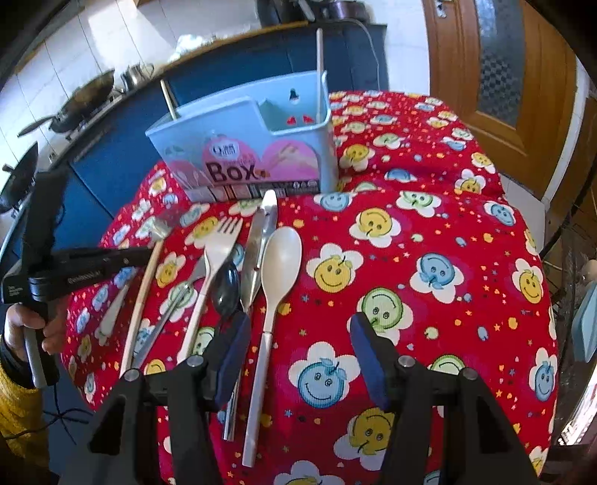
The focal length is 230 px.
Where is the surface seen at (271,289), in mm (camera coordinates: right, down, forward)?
(-18, 20, 152)

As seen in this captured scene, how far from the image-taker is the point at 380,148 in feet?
0.754

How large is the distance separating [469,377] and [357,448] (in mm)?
74

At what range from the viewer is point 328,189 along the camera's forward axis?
0.705ft

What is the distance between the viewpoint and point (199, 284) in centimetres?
18.1

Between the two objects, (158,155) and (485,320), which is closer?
(485,320)

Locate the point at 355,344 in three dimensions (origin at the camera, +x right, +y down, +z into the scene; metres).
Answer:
(0.027, 0.040, 0.100)

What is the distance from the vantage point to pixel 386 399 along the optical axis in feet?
0.199

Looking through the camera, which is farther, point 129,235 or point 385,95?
point 385,95

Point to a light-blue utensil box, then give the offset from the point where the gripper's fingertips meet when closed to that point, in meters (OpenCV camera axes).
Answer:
(238, 123), offset (-0.050, -0.147, 0.029)

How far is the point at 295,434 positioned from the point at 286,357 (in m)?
0.049

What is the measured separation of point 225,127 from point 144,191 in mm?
290

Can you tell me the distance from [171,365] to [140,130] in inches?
27.14

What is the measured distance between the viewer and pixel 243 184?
0.711ft

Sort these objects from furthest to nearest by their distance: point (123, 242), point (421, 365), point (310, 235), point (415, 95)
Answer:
point (415, 95)
point (123, 242)
point (310, 235)
point (421, 365)

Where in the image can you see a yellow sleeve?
(18,410)

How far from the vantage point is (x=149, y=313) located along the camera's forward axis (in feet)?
0.580

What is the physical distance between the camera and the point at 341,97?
1.164 feet

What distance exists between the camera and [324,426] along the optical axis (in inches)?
3.97
